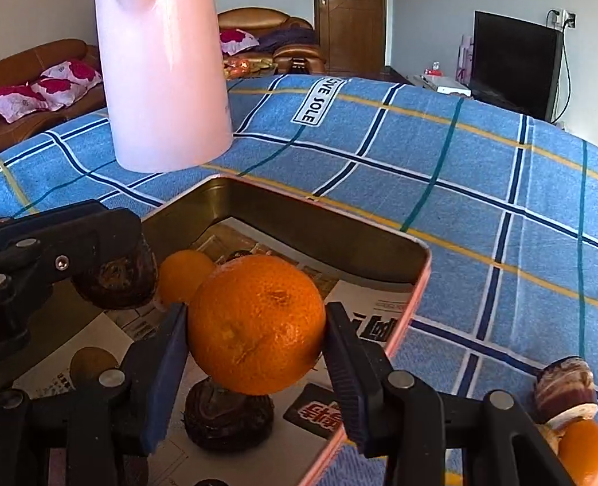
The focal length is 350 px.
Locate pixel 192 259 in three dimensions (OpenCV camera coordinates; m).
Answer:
(-0.057, 0.009, 0.184)

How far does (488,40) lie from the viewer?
1.491 metres

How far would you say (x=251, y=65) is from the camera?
2.600m

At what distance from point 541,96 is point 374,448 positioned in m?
1.660

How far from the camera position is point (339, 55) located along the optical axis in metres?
3.870

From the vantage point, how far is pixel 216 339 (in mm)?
100

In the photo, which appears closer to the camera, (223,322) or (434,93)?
(223,322)

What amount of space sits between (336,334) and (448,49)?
299.3cm

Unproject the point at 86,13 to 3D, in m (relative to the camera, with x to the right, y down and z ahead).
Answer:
(-2.335, -2.598, 2.813)

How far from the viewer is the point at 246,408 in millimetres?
129

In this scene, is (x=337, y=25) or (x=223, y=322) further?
(x=337, y=25)

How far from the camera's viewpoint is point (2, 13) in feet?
5.748

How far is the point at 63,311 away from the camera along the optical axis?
0.521 feet

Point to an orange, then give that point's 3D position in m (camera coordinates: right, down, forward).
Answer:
(256, 324), at (-0.012, 0.024, 0.099)

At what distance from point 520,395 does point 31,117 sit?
7.376 feet

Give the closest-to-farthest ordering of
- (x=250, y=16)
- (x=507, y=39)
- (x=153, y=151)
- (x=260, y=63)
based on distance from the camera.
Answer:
(x=153, y=151), (x=507, y=39), (x=260, y=63), (x=250, y=16)

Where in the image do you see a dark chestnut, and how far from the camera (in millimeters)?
[229,416], 125 millimeters

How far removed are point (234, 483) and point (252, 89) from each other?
0.445 meters

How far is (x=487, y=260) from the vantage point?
9.13 inches
